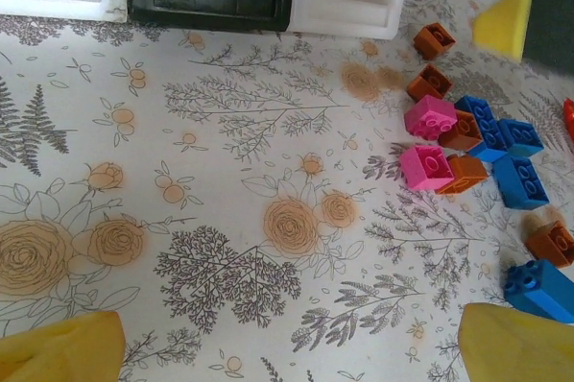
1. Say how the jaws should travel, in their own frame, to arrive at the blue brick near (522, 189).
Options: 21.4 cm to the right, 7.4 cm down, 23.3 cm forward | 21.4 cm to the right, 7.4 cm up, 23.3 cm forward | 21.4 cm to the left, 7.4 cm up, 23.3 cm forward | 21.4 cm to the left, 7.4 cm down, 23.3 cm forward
21.4 cm to the right, 7.4 cm down, 23.3 cm forward
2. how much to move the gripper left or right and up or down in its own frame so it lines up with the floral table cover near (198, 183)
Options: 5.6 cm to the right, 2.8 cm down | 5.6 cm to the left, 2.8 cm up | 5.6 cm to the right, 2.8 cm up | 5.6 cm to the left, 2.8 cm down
5.6 cm to the left, 2.8 cm down
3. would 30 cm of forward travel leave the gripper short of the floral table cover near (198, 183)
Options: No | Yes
No
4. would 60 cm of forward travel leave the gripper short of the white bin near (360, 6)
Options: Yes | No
No
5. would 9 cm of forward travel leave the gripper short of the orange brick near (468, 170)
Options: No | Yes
Yes
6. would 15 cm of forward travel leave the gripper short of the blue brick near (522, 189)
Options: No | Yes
Yes
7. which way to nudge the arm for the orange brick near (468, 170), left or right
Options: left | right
right
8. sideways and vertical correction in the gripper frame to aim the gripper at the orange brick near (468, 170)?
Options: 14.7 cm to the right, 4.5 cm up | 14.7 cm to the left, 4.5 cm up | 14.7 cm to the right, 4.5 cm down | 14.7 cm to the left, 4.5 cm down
14.7 cm to the right, 4.5 cm down
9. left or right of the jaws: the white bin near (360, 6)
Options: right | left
right
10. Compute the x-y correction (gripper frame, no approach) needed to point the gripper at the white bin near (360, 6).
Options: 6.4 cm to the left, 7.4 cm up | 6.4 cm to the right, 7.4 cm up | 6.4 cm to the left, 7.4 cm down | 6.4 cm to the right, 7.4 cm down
6.4 cm to the right, 7.4 cm up
